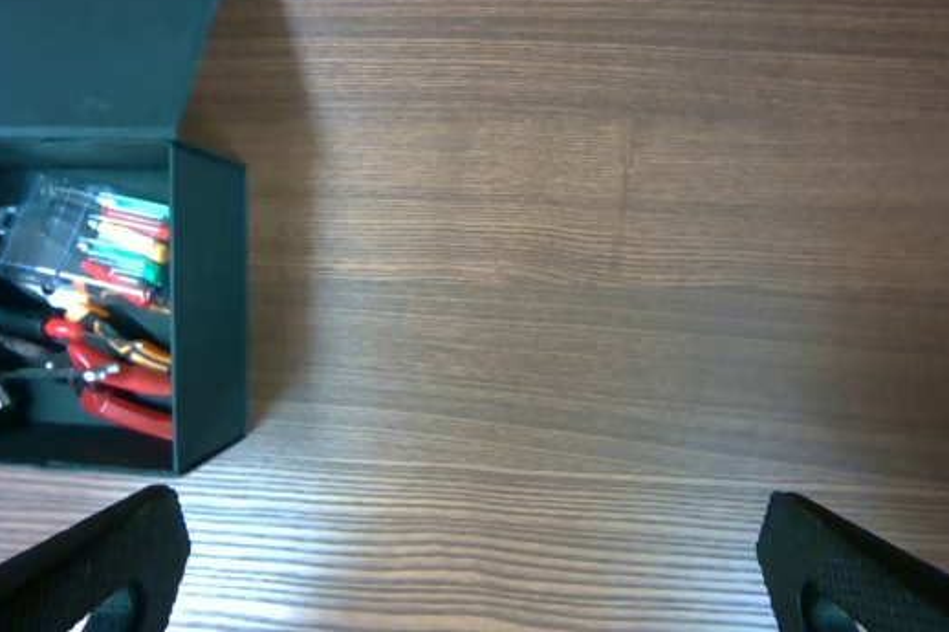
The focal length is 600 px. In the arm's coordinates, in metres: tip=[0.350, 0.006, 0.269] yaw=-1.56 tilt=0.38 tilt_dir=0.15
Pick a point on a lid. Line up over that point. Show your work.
Lid: at (43, 54)
Going straight down, the gripper lands at: (500, 332)
Error right in the image ~ -0.257 m
Error up in the image ~ 0.159 m
Image right, in the arm's axes = (cos(yaw), sin(yaw)) = (cos(-1.56), sin(-1.56)) = (0.011, -1.000)
Image up, in the arm's axes = (-sin(yaw), cos(yaw)) = (1.000, 0.011)
Move = error right * image right + error up * image up = -0.257 * (0.011, -1.000) + 0.159 * (1.000, 0.011) = (0.156, 0.259) m
Goal = tip + move = (0.350, 0.006) + (0.156, 0.259) = (0.506, 0.265) m
Length of the move = sqrt(0.156**2 + 0.259**2) = 0.302 m
Lined up before moving (within 0.02 m)? 0.302 >= 0.02, so no
